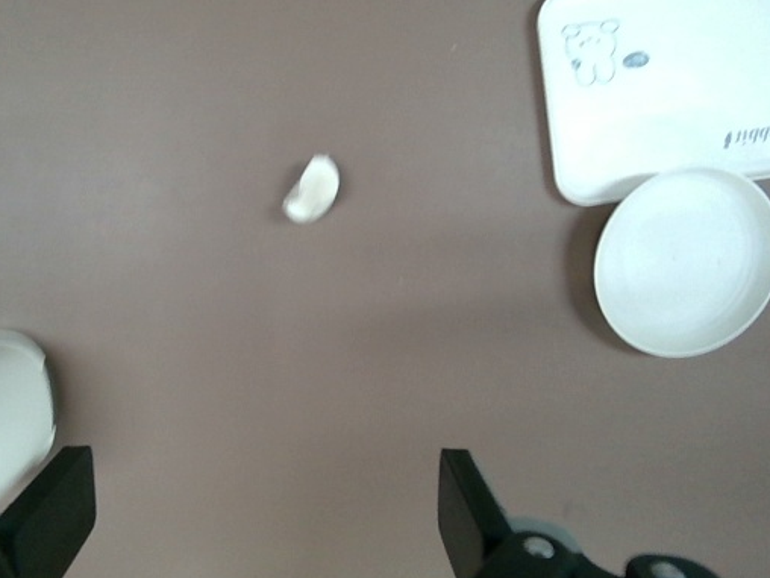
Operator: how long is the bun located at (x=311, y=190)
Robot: 7.2 centimetres
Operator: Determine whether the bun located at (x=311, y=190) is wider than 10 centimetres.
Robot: No
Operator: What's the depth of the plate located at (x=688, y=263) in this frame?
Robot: 62.5 centimetres
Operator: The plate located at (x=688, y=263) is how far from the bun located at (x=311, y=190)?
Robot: 41.5 centimetres
